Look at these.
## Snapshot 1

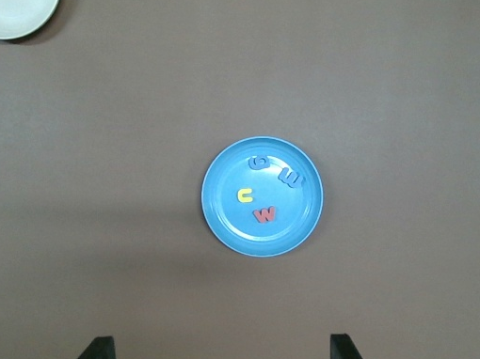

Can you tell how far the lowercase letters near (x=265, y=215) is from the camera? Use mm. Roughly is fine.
613
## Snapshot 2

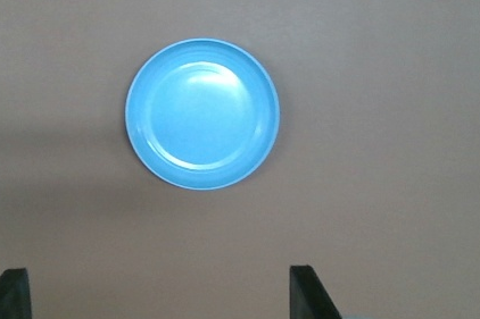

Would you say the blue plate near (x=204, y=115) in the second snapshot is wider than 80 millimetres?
Yes.
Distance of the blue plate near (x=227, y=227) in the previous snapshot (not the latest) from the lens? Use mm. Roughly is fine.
612
